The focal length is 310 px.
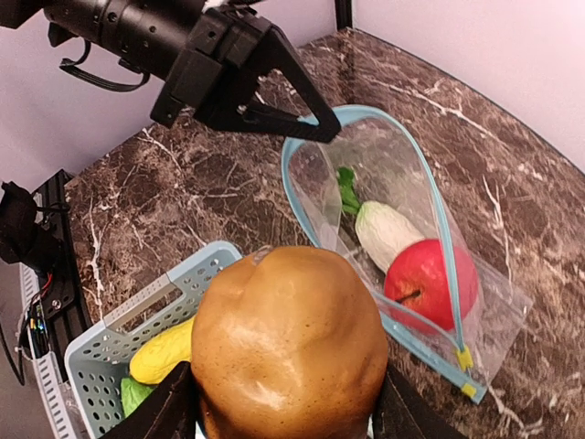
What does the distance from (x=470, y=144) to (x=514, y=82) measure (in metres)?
0.174

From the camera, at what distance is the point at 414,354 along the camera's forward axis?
0.272 metres

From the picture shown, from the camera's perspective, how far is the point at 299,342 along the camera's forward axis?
0.210ft

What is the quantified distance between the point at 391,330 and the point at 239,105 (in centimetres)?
25.0

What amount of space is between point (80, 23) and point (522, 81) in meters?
0.591

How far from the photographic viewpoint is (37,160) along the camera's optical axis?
1.561 ft

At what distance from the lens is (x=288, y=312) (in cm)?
6.7

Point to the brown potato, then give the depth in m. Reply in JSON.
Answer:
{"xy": [288, 343], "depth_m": 0.064}

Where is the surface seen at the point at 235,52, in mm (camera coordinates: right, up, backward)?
(-22, 75, -125)

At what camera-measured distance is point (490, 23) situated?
37.1 cm

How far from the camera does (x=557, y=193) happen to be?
1.081 ft

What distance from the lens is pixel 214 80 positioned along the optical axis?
13.1cm

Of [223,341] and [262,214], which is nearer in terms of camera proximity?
[223,341]

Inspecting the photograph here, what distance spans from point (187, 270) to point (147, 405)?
20.9cm

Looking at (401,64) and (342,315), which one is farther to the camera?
(401,64)

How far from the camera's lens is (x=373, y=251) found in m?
0.301

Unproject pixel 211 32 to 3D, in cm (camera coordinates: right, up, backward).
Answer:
(-3.2, 8.2, -11.8)

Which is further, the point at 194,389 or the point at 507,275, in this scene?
the point at 507,275
